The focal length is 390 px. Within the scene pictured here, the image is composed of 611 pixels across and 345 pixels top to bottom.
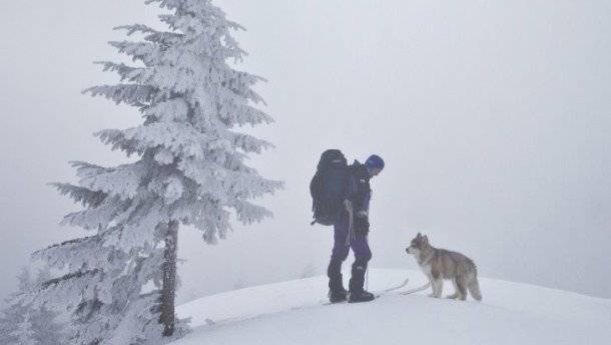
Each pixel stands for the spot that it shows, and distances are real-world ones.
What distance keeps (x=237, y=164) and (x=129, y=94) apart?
2757 millimetres

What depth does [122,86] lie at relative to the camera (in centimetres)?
820

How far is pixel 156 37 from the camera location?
28.2 feet

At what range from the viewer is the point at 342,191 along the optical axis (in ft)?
25.5

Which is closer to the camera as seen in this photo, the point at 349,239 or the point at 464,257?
the point at 349,239

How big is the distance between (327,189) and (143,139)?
376 centimetres

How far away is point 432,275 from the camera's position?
903 centimetres

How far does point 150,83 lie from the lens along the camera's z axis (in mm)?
7598

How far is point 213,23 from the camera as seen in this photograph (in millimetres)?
8352

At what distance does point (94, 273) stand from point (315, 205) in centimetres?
476

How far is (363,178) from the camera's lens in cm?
801

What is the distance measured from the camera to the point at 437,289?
885cm

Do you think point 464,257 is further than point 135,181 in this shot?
Yes

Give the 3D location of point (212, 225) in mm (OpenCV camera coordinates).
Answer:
(-1902, 1080, 7949)

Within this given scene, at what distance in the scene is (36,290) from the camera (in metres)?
7.40

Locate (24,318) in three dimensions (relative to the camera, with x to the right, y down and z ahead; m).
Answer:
(-21.59, 11.20, 29.75)

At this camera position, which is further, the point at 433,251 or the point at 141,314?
the point at 433,251

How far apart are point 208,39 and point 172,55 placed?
906mm

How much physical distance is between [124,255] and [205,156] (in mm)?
2659

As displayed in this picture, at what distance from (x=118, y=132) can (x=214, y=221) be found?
2619mm

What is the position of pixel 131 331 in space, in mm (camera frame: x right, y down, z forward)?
(-3248, 2967, 7234)
